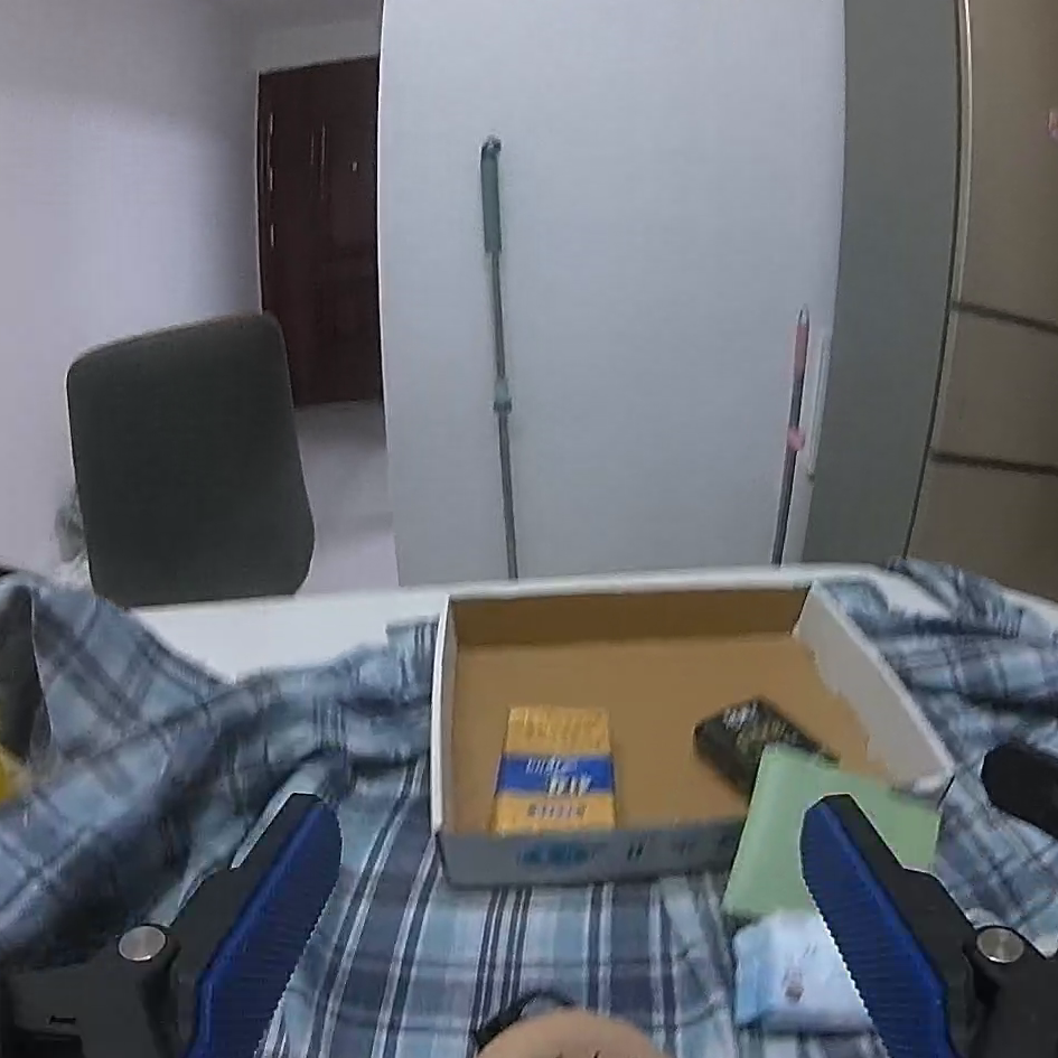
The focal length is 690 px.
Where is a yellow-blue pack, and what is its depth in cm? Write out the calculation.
Pixel: (556, 779)
Edge pixels: (497, 770), (615, 770)
Span in the image = 615 - 497 = 118 px
True span ≈ 5.5 cm
Distance = focal length · true span / span in the image = 690 · 5.5 / 118 = 32.2 cm
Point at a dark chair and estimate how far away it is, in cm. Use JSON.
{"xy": [187, 458], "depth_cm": 89.8}
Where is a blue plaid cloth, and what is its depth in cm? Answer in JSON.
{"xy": [372, 935], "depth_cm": 25.5}
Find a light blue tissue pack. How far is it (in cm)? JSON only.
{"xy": [784, 974], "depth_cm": 21.3}
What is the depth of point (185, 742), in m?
0.27
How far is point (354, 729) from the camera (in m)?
0.33
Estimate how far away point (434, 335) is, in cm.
129.8
